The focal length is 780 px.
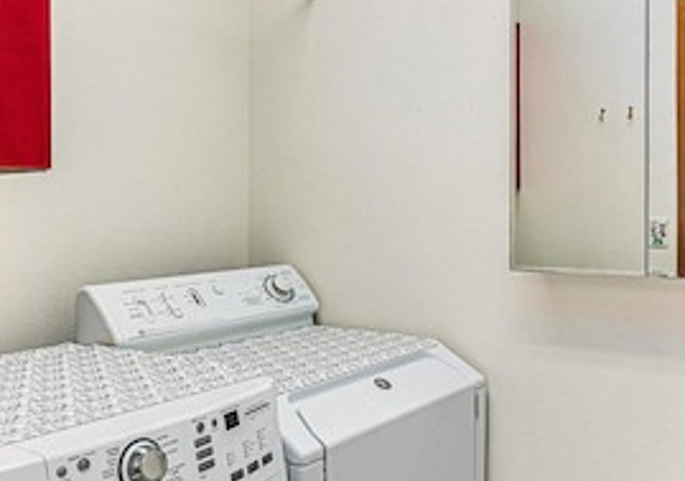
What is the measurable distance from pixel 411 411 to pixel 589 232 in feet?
1.89

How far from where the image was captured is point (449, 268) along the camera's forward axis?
211 cm

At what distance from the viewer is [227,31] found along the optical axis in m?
2.50

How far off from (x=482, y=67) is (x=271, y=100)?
2.52ft

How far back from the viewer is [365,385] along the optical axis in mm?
1740

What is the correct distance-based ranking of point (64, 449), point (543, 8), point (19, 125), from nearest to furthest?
point (64, 449), point (19, 125), point (543, 8)

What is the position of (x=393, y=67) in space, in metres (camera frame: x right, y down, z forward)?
(0.15, -0.49, 2.22)

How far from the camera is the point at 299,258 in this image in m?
2.45

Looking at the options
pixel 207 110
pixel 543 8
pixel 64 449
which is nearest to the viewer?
pixel 64 449

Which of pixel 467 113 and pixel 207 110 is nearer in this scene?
pixel 467 113

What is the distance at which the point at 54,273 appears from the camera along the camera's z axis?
2040 mm

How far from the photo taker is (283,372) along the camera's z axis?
1.72 meters

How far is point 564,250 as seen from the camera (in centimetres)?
180

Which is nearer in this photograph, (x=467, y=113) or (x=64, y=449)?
(x=64, y=449)

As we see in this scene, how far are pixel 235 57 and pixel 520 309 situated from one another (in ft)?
4.05

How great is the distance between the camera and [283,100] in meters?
2.49

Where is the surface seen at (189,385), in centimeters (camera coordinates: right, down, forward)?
(-28, 27, 146)

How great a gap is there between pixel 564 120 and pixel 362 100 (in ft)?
2.22

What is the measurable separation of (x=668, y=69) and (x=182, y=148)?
1.38 meters

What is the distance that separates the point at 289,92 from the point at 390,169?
0.47 metres

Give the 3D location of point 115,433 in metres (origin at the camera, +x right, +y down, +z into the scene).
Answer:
(-0.33, 0.29, 1.17)

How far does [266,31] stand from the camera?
2.53m
